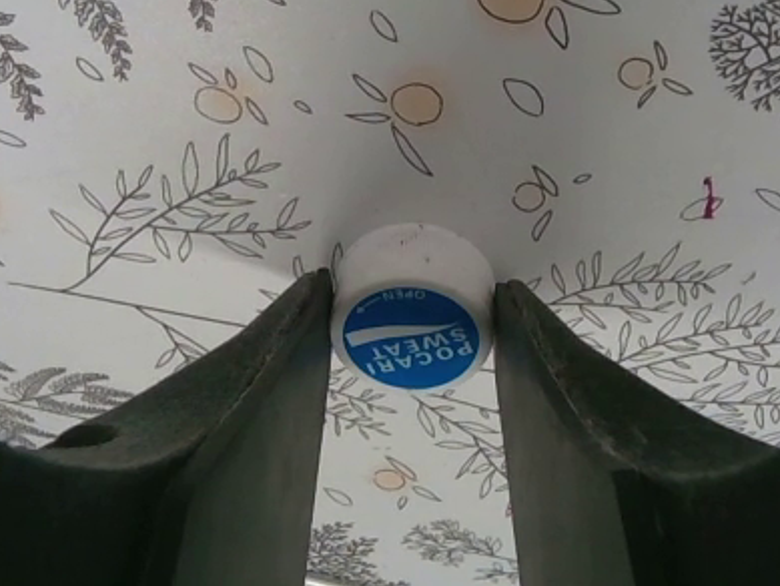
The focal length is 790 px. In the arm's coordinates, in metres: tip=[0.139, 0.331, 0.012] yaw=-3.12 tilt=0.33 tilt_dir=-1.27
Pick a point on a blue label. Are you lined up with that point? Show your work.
Blue label: at (410, 308)
Where the gripper would land: (409, 291)
Offset right in the image ≈ 0.001 m
Offset up in the image ≈ 0.006 m (measured parallel to the ground, though from here the point appears below the landing spot)
Image right, in the arm's axes = (cos(yaw), sin(yaw)) = (cos(-3.12), sin(-3.12)) = (-1.000, -0.022)
Image up, in the arm's axes = (-sin(yaw), cos(yaw)) = (0.022, -1.000)
Move = offset right × image right + offset up × image up = 0.001 × (-1.000, -0.022) + 0.006 × (0.022, -1.000) = (-0.001, -0.006) m
New position = tip + move = (0.139, 0.331) + (-0.001, -0.006) = (0.138, 0.325) m
Length of the move = √((-0.001)² + (-0.006)²) = 0.006 m
Lined up (within 0.02 m)? 0.006 < 0.02, so yes
